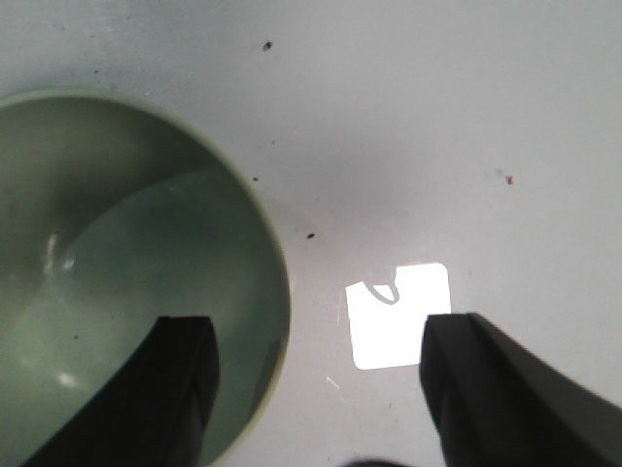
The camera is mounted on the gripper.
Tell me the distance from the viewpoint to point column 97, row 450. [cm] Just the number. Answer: 7.2
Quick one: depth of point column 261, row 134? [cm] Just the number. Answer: 20.8
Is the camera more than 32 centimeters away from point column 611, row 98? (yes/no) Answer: No
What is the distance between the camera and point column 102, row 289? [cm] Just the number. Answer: 21.3
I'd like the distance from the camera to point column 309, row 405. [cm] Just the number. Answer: 22.0
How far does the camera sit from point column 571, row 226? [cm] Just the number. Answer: 21.3
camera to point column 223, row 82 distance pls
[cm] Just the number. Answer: 20.5
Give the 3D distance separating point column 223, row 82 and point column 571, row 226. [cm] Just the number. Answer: 16.5
